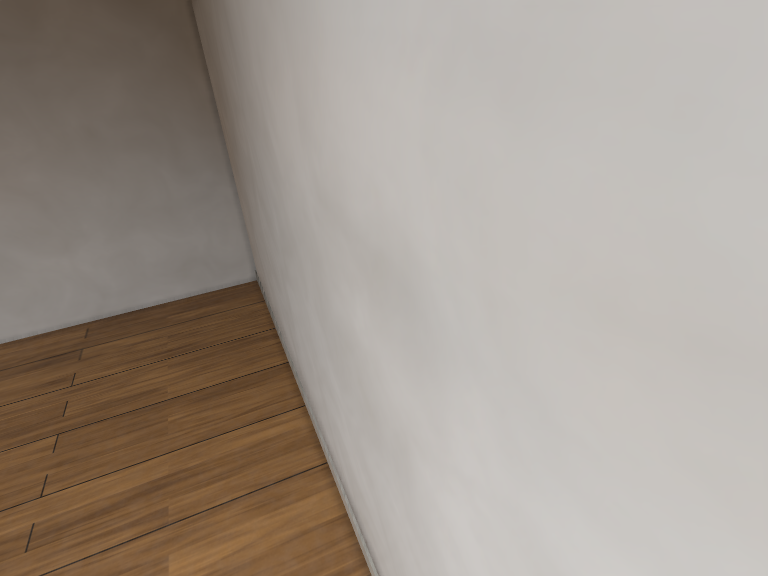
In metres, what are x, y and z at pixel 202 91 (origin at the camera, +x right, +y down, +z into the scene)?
(-1.148, -1.242, 2.806)

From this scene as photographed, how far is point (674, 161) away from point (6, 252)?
140.89 inches

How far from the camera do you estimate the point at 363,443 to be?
3.701ft

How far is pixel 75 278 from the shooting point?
299.2 centimetres

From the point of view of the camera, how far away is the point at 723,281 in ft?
0.653

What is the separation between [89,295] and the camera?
3.075 meters

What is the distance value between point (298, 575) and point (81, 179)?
2.598 m

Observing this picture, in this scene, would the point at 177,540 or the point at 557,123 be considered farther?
the point at 177,540

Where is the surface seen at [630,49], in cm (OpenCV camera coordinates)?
(11.7, -11.3, 21.1)

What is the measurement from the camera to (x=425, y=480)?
0.707 metres

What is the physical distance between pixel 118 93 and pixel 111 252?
102.4 centimetres

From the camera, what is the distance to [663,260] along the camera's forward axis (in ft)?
0.733

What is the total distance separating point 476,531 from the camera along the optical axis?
1.832 feet

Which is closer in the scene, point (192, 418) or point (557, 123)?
point (557, 123)

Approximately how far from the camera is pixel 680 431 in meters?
0.240

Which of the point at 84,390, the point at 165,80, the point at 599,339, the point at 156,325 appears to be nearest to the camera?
the point at 599,339

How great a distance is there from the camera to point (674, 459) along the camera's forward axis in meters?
0.249

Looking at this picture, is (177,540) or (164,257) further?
(164,257)

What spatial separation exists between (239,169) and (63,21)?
1.209 metres

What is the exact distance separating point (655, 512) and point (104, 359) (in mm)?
3143

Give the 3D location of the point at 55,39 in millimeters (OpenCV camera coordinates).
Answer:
(-1795, -1358, 2425)

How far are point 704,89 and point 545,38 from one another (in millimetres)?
102

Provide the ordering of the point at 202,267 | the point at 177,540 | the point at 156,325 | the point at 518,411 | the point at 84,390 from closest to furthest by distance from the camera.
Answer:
the point at 518,411 < the point at 177,540 < the point at 84,390 < the point at 156,325 < the point at 202,267
